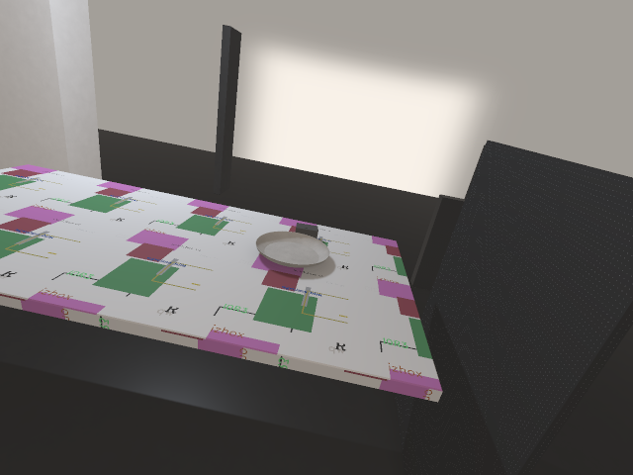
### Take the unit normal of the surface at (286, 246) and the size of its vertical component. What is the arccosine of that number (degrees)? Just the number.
0

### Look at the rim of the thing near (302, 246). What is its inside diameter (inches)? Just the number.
8.3

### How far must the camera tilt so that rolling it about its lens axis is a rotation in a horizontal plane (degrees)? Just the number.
67

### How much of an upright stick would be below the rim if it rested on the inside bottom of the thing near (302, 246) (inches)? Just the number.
0.9

